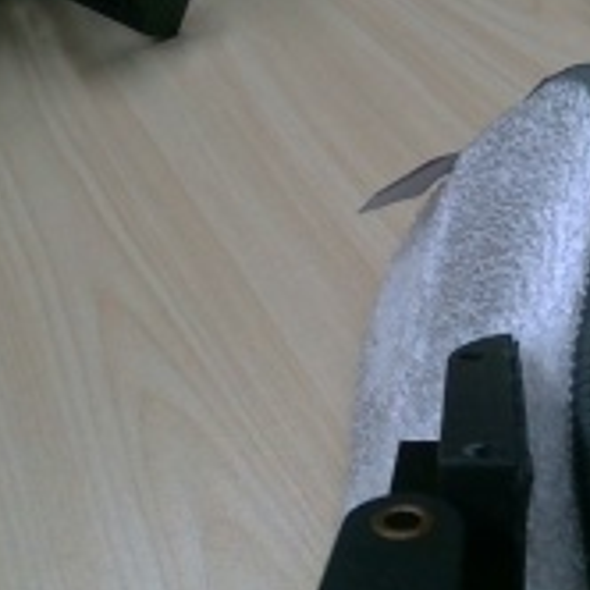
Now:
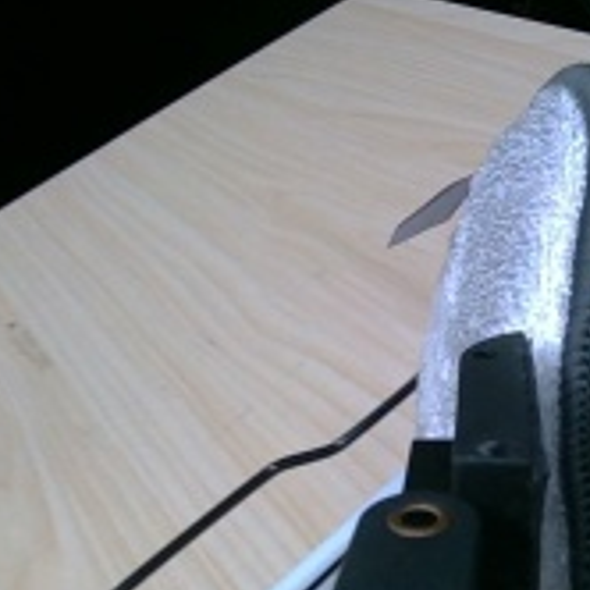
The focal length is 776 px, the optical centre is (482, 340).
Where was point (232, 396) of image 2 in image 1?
out of view
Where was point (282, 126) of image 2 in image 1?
out of view
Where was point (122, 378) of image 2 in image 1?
out of view
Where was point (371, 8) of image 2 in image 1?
out of view
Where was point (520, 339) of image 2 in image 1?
moved
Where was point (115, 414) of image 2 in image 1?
out of view
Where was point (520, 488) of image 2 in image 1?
on the gripper
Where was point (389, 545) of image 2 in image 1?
on the gripper
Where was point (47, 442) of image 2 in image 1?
out of view
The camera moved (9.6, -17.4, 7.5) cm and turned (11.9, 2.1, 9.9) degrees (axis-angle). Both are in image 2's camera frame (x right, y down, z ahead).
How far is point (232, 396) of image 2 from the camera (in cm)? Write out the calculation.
Match in image 1: out of view, so can't triangulate
Depth by eye ≈ 29.1 cm
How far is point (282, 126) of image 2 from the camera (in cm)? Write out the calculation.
Match in image 1: out of view, so can't triangulate
Depth by eye ≈ 42.5 cm
